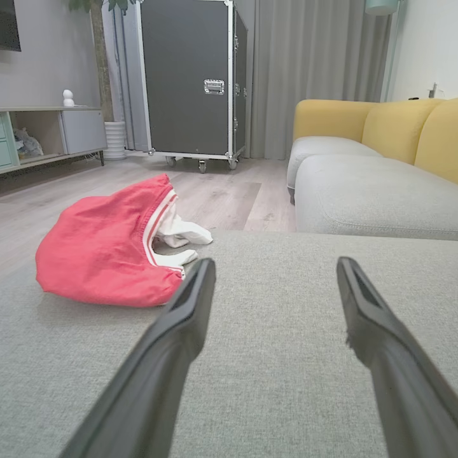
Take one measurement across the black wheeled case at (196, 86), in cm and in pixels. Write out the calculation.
True span ≈ 74.0 cm
Edge pixels: (145, 86), (237, 86)
Span in pixels = 237 - 145 = 92 px
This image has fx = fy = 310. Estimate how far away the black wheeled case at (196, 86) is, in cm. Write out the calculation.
Distance = focal length × true span / span in pixels = 310 × 74.0 / 92 = 249.3 cm
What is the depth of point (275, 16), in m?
3.240
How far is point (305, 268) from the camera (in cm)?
37.6
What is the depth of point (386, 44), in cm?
333.4
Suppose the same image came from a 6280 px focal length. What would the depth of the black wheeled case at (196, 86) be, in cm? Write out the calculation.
Distance = focal length × true span / span in pixels = 6280 × 74.0 / 92 = 5051.3 cm
